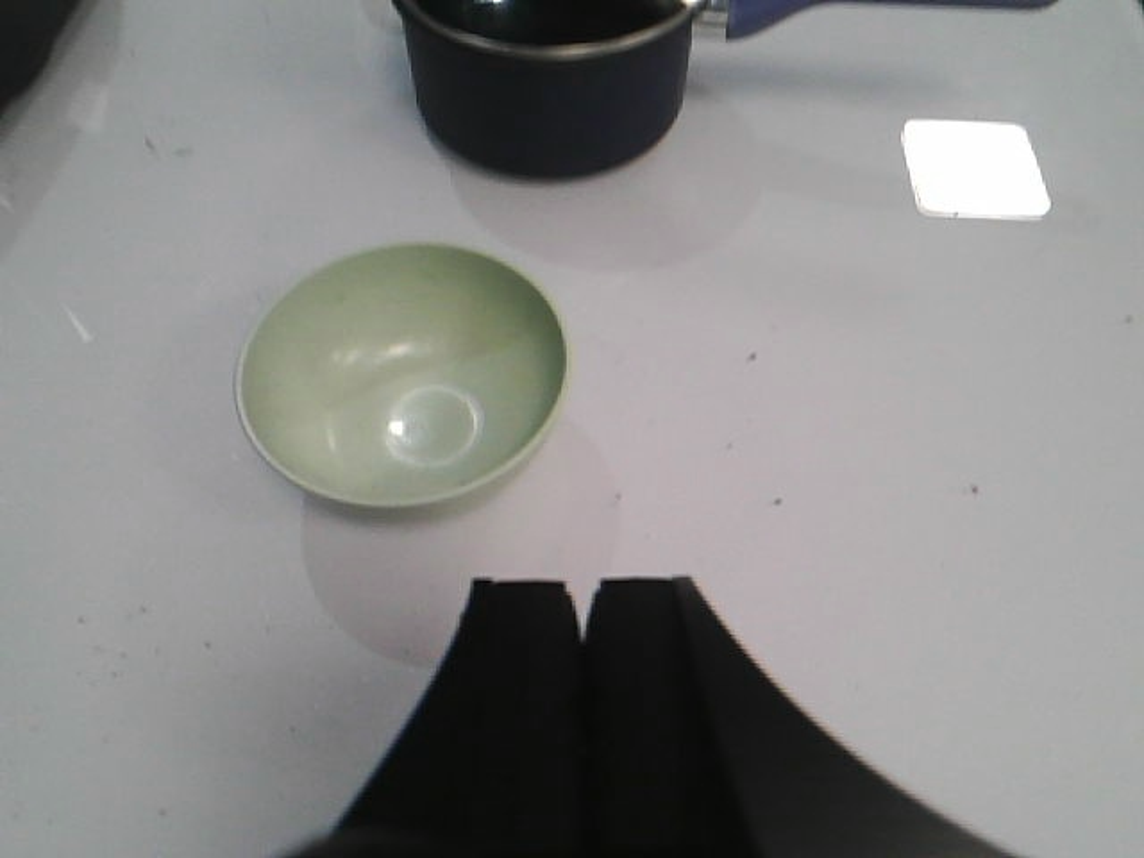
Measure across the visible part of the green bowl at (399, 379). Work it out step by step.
True size ≈ 13.3 cm
Edges: (236, 376), (565, 376)
Size in pixels = 565 − 236 = 329 px
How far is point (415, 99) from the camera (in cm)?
53.4
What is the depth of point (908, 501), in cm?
39.0
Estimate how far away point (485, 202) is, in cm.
48.9
